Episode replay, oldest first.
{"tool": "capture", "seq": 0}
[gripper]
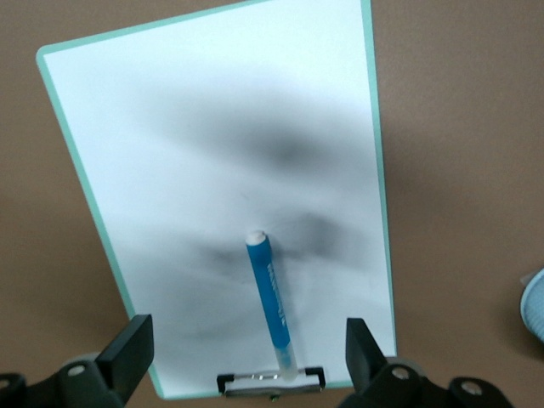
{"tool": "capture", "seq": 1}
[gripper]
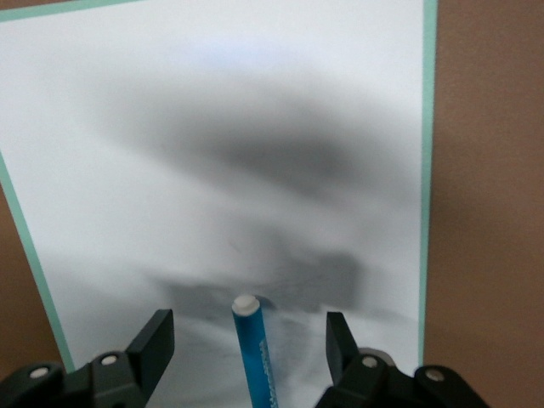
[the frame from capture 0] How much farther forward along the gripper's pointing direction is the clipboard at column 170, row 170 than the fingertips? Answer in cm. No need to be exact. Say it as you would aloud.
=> Nine centimetres
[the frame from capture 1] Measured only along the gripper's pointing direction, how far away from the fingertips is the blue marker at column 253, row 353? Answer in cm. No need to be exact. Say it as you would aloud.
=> One centimetre
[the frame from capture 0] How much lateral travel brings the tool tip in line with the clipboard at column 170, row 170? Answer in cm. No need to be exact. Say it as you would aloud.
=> Six centimetres left
